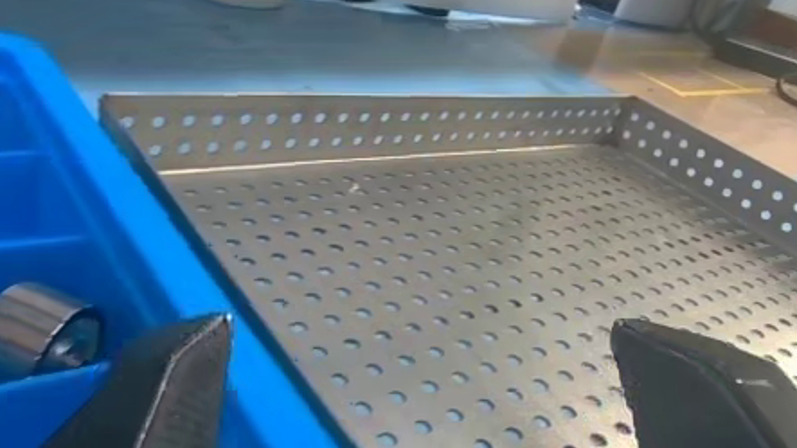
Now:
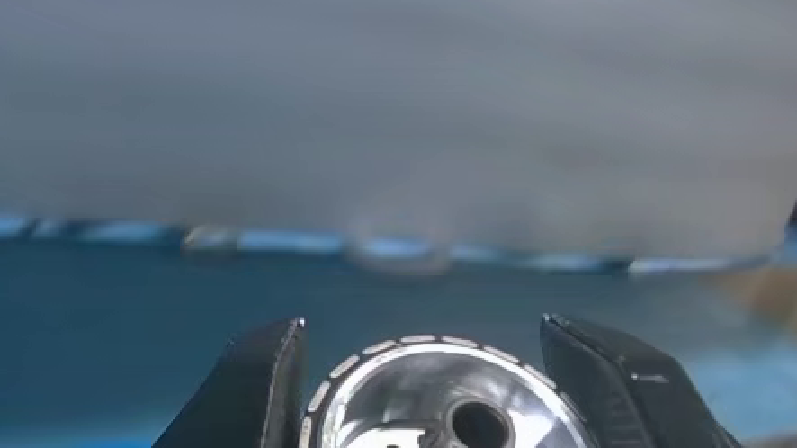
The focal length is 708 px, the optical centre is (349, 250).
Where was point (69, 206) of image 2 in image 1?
out of view
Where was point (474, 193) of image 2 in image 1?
out of view
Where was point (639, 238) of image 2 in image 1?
out of view
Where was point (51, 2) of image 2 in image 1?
out of view
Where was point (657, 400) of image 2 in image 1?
on the gripper
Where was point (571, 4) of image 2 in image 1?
out of view
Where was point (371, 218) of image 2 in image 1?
out of view
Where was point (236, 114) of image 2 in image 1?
out of view
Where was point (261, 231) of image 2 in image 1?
out of view
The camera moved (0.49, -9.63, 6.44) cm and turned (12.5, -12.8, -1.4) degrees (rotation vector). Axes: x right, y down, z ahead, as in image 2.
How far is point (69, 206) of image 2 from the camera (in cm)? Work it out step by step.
In image 1: out of view, so can't triangulate
Depth ~ 52.4 cm
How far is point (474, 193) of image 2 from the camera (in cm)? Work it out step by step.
In image 1: out of view, so can't triangulate
Depth ~ 60.8 cm
